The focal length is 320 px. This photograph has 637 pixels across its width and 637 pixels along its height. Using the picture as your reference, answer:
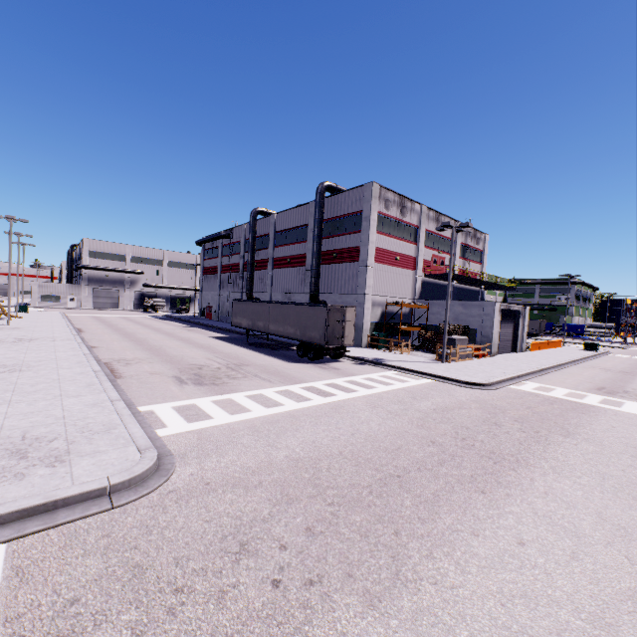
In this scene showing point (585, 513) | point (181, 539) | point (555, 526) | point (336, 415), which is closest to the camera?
point (181, 539)

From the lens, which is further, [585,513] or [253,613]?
[585,513]

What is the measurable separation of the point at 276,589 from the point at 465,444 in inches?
284

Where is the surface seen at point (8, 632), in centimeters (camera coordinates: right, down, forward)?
(-348, 353, 358)

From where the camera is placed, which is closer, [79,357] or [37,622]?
[37,622]

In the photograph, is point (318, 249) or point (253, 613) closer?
point (253, 613)

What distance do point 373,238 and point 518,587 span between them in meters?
26.9

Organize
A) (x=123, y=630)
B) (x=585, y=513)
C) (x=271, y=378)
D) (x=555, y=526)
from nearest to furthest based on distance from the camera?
1. (x=123, y=630)
2. (x=555, y=526)
3. (x=585, y=513)
4. (x=271, y=378)

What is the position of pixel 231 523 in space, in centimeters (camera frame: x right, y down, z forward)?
(-152, 357, 556)

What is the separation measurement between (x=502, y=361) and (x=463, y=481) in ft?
70.7

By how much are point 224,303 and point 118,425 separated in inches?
1756

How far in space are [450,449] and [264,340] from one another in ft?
81.1

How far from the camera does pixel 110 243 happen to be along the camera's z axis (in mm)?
71312

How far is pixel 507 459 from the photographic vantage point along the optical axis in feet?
28.6

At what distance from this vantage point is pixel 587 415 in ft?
43.5

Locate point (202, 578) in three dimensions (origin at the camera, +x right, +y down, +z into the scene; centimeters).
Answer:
(-161, 361, 442)

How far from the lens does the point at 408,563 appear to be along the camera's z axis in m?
4.90

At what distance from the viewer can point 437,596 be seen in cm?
437

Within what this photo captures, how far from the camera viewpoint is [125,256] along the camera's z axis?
73.2m

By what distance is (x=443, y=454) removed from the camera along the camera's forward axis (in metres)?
8.78

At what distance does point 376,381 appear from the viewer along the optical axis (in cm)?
1708

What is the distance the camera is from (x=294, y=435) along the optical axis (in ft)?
30.9

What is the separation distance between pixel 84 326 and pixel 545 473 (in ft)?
134
